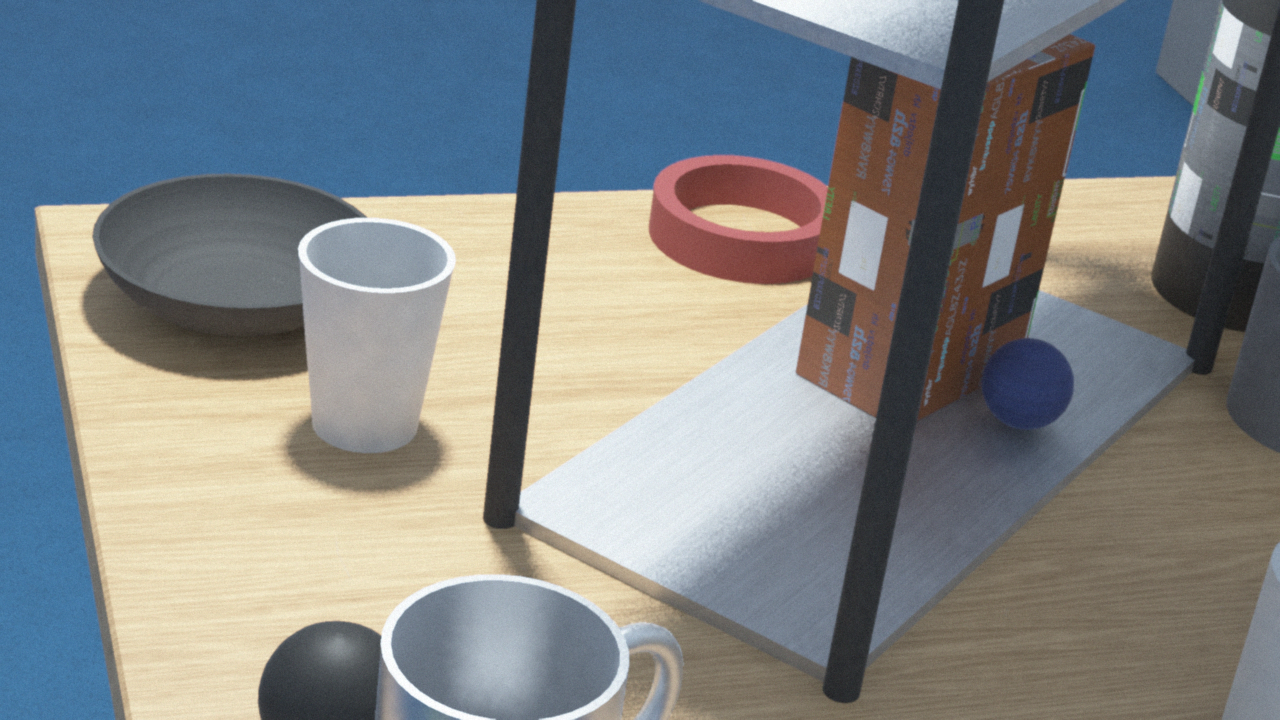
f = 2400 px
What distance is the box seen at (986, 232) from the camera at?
1058 mm.
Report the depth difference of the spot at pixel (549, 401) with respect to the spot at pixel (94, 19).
-1801 mm.
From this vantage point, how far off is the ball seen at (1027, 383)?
1066 mm.
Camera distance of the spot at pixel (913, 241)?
820 mm.
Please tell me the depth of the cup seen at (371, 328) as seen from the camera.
984 mm.
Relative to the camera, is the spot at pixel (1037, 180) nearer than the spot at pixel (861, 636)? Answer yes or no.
No.
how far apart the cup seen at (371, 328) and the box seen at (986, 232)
276 mm.
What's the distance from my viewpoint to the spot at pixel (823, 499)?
1022 mm.
